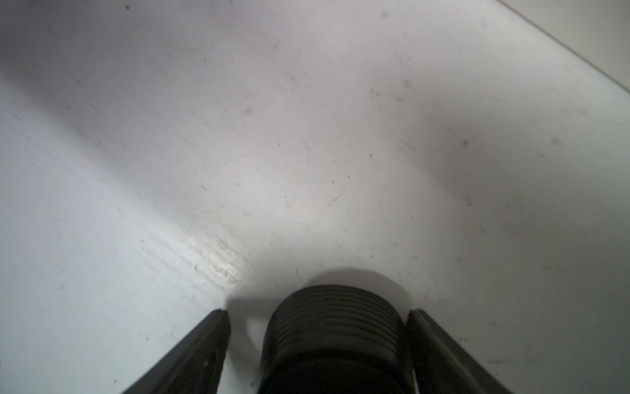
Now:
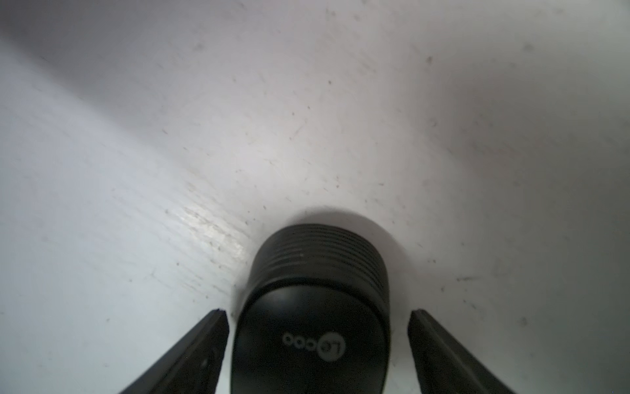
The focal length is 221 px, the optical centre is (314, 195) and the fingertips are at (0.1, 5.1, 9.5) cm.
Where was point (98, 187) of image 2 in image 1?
[127, 237]
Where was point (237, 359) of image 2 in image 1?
out of view
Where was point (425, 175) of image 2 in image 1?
[459, 252]
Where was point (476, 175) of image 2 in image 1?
[508, 256]
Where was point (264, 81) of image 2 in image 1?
[307, 149]
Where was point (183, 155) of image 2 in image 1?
[219, 212]
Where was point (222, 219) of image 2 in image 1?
[252, 280]
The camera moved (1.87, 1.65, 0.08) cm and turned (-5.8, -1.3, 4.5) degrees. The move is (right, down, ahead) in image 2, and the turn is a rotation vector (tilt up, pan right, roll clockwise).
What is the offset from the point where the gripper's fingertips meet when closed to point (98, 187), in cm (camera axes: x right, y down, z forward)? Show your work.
Same point in image 1: (127, 237)
Lens distortion: small
Without the rotation = (127, 237) rotated by (5.8, 1.3, -4.5) degrees = (141, 227)
Disparity in x = 141 - 98 = 43 px
Pixels from centre = 141 - 314 = -173 px
Depth = (focal length * move right - pixels from centre * move ahead) / disparity = (221 * 1.87 - (-173) * 0.08) / 43 = (413.27 - (-13.84)) / 43 = 427.11 / 43 = 9.9 cm
Right of the camera = (x - centre x) * depth / focal length = (98 - 314) * 9.9 / 221 = -9.7 cm
Down from the camera = (y - centre y) * depth / focal length = (187 - 195) * 9.9 / 221 = -0.4 cm
From the fingertips = (right, down, depth) - fingertips = (-9.7, -0.4, 9.9) - (0.1, 5.1, 9.5) = (-9.8, -5.5, 0.4) cm
If I closed now, would that point be between the fingertips? no
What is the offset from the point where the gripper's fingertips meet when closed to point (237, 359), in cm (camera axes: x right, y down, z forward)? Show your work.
Same point in image 1: out of view, so can't triangulate
Estimated depth ~ 8.1 cm
Right of the camera ~ -2.8 cm
Down from the camera ~ 5.6 cm
From the fingertips = (right, down, depth) - fingertips = (-2.8, 5.6, 8.1) - (0.1, 5.1, 9.5) = (-2.9, 0.5, -1.4) cm
If I closed now, would that point be between the fingertips? maybe
